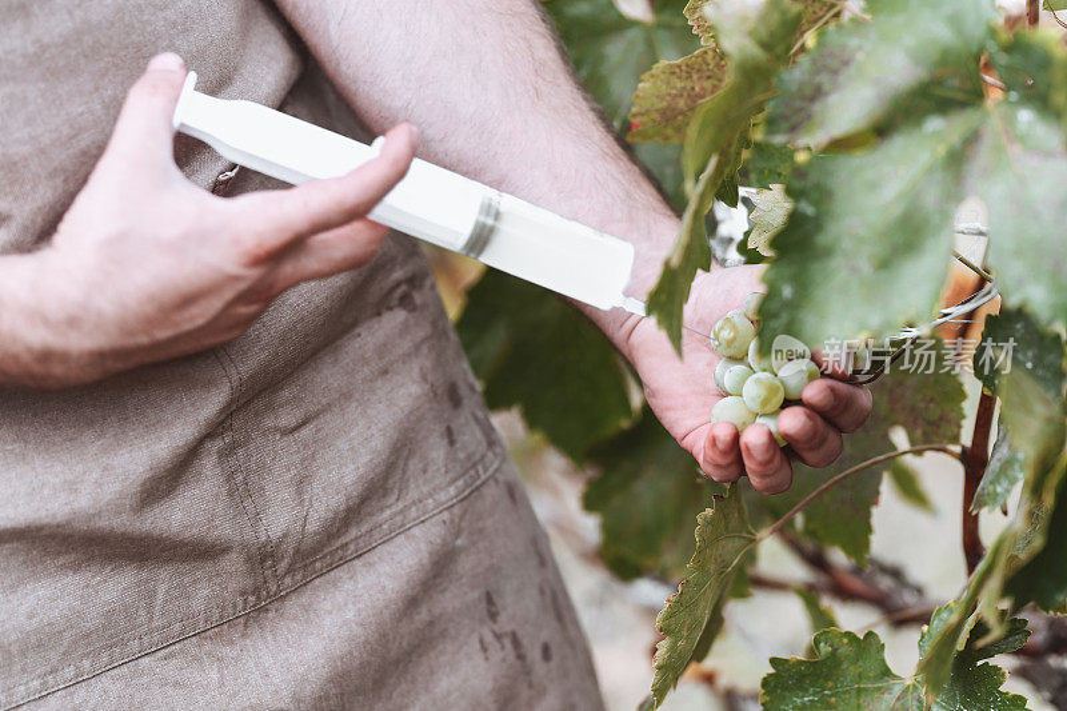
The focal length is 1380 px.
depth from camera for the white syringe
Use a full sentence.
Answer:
In this image, the depth of the white syringe is roughly 23.9 inches.
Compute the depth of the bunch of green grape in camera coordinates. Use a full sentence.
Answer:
The z-distance from the camera to the bunch of green grape is 24.1 inches.
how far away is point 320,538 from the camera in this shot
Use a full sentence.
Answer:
Point 320,538 appears at a camera distance of 28.3 inches.
